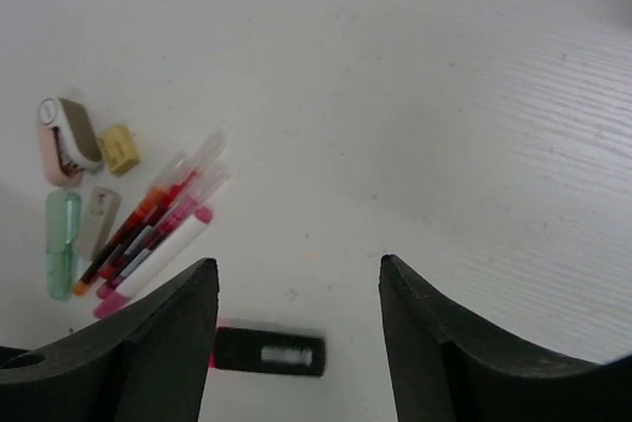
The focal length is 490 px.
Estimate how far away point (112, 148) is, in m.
0.361
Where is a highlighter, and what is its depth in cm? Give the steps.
Pixel: (63, 203)
Edges: (63, 190), (63, 299)
Size in the image = 299 − 190 = 109 px
Actual size ≈ 8.6 cm
Distance = focal length × actual size / size in the image = 490 × 8.6 / 109 = 38.7 cm
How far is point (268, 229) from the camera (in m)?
0.323
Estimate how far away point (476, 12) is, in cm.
28.3
